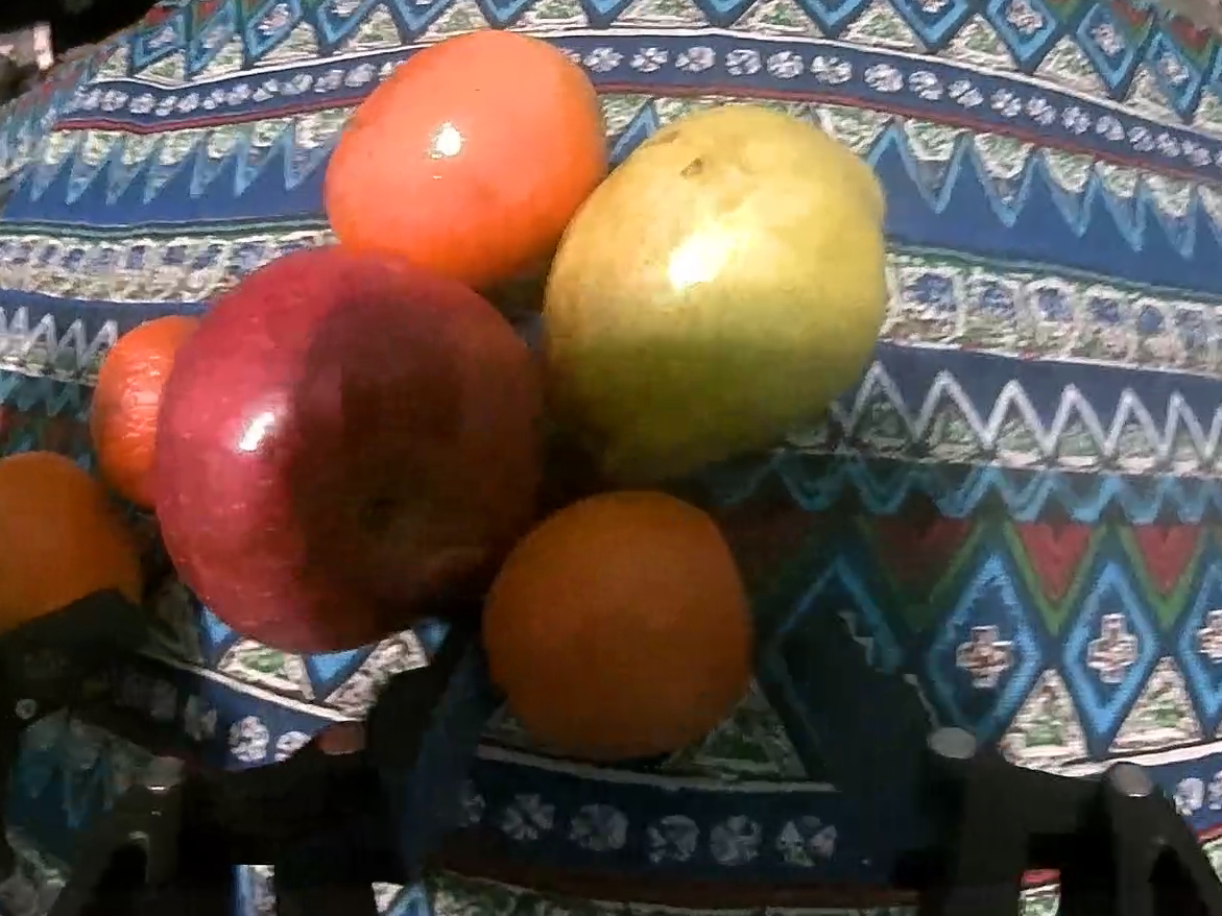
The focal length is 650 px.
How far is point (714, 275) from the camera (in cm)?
9.2
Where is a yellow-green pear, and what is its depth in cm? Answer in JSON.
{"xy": [715, 291], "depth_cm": 9.3}
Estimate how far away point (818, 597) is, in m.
0.130
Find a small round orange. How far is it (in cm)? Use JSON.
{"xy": [619, 620], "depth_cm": 9.0}
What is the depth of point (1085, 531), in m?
0.127
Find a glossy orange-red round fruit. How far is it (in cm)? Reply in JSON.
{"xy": [468, 154], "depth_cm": 10.8}
